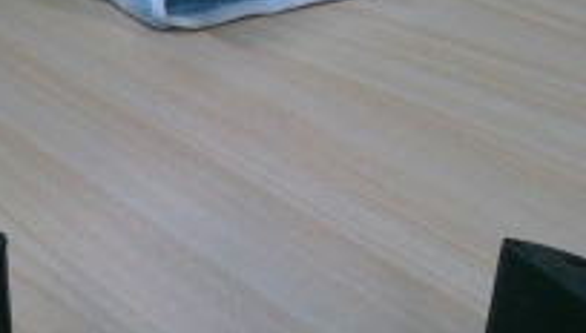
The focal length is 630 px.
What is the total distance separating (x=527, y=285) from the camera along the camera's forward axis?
0.096 m

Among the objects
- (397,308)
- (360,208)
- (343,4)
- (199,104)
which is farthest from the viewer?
(343,4)

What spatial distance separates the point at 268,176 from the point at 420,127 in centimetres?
4.8

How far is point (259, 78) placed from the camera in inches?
8.06

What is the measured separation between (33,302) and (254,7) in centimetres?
13.1

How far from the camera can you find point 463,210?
0.170m

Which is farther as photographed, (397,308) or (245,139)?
(245,139)

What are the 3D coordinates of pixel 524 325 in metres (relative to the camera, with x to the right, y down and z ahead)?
(0.033, 0.024, 0.096)

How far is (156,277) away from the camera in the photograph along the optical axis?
0.151 m

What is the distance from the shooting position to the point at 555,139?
7.45 inches

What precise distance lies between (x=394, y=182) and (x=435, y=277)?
0.031 m

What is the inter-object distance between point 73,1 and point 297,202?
5.12 inches

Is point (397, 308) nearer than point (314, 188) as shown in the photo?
Yes

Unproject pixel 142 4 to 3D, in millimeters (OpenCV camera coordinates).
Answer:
(-53, -57, 217)

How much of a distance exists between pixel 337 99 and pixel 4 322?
134mm

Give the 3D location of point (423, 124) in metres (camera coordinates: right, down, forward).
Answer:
(0.037, -0.012, 0.192)

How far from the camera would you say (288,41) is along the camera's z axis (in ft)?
0.717

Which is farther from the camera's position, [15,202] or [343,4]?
[343,4]

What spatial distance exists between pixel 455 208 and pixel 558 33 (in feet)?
0.285

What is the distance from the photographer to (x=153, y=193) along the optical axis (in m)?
0.170

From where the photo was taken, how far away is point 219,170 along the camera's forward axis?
0.579ft

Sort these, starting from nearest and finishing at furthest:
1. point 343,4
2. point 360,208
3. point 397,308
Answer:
point 397,308
point 360,208
point 343,4

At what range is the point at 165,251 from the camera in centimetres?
15.7
